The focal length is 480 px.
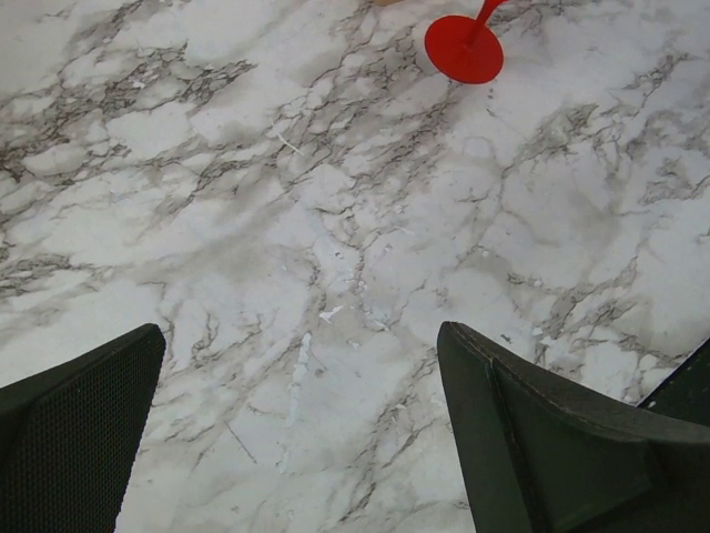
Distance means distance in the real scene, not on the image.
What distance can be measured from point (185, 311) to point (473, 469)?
0.232 metres

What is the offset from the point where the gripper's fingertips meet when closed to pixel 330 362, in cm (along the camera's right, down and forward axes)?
(0.1, 4.3, 16.7)

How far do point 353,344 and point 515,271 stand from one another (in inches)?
5.54

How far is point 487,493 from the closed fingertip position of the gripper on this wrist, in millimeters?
68

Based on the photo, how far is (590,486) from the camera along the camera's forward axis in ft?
0.227

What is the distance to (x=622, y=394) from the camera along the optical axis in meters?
0.358

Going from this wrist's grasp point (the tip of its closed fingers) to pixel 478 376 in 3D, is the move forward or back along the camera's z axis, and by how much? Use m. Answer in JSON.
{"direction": "back", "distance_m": 0.034}

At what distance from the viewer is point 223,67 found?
1.223 ft

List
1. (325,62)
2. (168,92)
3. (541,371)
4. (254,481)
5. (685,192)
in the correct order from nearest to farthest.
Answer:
1. (541,371)
2. (254,481)
3. (168,92)
4. (325,62)
5. (685,192)

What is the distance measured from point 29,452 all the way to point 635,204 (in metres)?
0.460

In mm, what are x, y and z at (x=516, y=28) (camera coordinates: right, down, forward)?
(151, -224, 463)

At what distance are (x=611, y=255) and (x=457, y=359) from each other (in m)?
0.323

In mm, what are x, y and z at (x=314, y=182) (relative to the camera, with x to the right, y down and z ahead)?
(-31, -62, 358)

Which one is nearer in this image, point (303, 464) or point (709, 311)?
point (303, 464)

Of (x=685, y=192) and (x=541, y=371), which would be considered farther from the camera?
(x=685, y=192)

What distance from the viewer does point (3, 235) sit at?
0.292m

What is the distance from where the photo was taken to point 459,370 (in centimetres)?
12.8

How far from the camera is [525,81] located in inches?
17.39

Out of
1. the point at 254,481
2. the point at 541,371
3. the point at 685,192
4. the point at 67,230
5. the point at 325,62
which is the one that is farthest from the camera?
the point at 685,192

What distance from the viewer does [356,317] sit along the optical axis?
33.0cm

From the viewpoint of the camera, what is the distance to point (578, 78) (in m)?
0.459

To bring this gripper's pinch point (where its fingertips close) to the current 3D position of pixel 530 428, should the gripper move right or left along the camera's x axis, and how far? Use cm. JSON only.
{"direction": "right", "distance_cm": 4.9}

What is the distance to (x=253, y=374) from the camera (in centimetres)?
30.1

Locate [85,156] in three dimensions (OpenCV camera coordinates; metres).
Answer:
(-0.188, -0.077, 0.323)

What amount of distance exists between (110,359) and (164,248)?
0.222m

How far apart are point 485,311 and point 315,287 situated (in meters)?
0.125

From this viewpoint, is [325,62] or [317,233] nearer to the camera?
[317,233]
